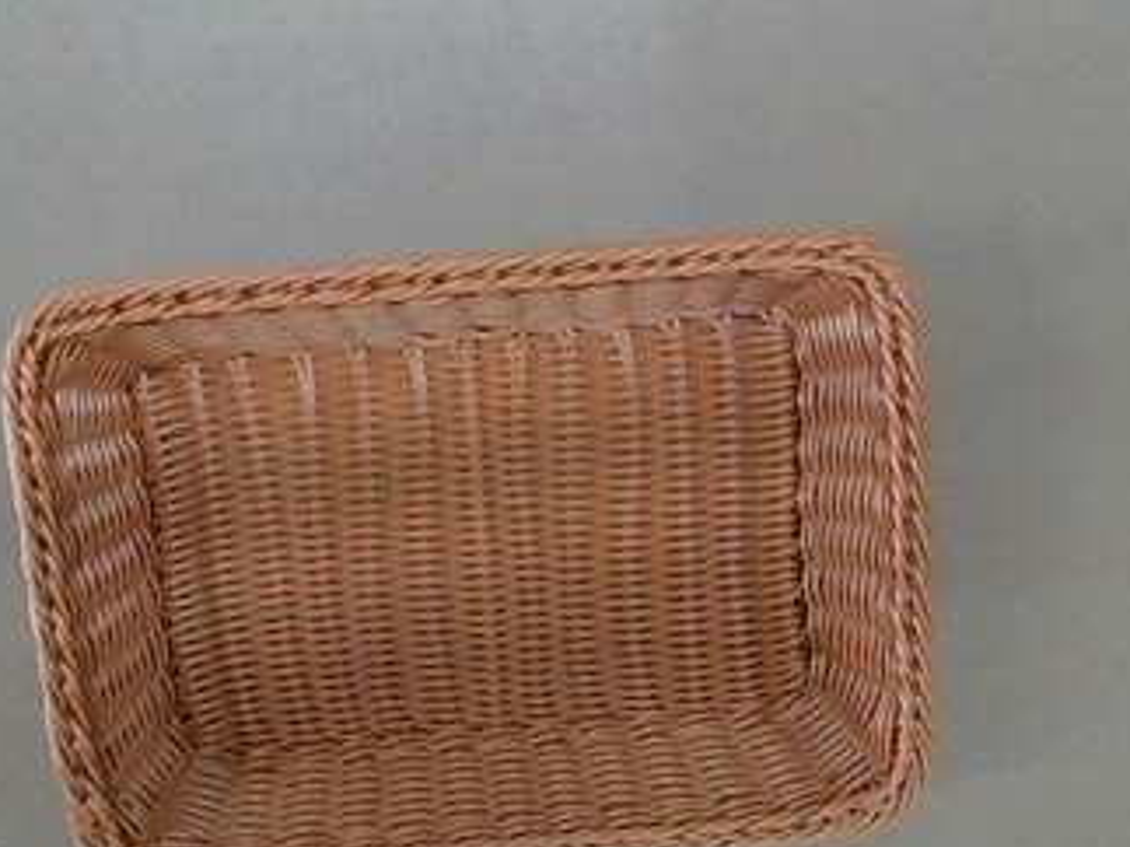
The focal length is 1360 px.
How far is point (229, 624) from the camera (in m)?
0.58
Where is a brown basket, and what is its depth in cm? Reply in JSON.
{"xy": [449, 561], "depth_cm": 57.7}
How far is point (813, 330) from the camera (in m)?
0.56
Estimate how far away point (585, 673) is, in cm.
58.8
